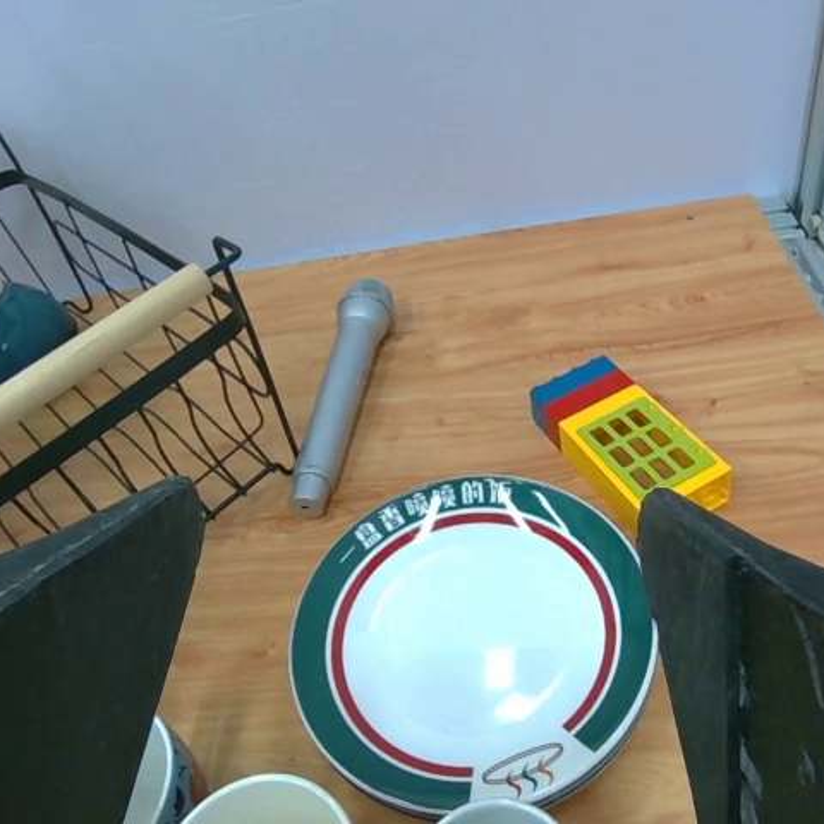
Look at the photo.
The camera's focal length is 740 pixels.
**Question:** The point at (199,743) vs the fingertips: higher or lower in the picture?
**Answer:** In the picture, the point at (199,743) appears lower than the fingertips.

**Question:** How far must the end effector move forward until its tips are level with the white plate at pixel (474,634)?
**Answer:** Roughly 86 mm.

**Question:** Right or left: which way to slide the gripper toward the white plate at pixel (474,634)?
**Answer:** My answer: right.

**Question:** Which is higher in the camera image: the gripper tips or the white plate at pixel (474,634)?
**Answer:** In the camera image, the gripper tips appear higher than the white plate at pixel (474,634).

